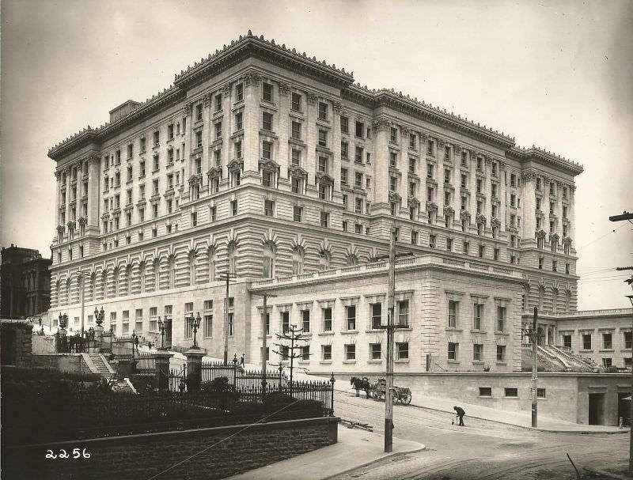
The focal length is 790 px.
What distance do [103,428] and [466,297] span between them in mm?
34235

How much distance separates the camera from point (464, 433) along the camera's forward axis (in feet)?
116

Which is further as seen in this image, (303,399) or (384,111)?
(384,111)

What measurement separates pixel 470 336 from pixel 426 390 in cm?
845

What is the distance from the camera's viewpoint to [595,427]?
1655 inches

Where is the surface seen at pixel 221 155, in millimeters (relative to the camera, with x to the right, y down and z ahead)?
(-7982, -7088, 65750)

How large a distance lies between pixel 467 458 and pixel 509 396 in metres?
17.8

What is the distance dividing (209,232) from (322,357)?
16.3 meters

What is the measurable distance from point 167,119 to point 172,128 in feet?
3.06

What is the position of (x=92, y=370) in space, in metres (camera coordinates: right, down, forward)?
(-11.58, 6.74, 40.53)

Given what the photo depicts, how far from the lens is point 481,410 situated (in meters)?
43.9

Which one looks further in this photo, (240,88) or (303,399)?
(240,88)

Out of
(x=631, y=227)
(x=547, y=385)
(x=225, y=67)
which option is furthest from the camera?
(x=225, y=67)

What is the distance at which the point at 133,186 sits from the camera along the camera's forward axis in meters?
74.9

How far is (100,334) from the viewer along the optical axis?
59.1 metres

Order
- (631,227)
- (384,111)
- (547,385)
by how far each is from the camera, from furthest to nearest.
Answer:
(384,111), (547,385), (631,227)

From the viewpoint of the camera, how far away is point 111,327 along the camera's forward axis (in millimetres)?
72625

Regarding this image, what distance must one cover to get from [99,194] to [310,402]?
49244 millimetres

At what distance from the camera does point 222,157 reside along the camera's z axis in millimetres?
65250

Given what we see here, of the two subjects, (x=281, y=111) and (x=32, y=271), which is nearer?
(x=32, y=271)

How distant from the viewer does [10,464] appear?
870 inches

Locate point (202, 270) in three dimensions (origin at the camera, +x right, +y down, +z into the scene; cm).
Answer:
(-965, 254, 6631)

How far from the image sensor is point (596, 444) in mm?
33125
